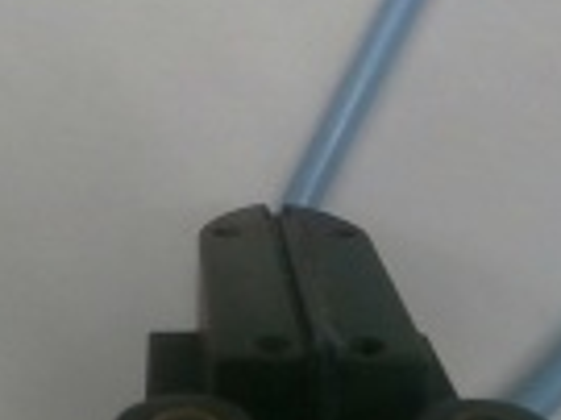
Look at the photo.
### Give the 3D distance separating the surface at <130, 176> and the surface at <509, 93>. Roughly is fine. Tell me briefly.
Approximately 49 mm.

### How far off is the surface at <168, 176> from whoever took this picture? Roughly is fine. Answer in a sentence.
Its depth is about 118 mm.

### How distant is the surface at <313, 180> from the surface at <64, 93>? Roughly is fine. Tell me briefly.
About 37 mm.

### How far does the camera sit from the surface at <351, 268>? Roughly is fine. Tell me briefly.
Roughly 89 mm.

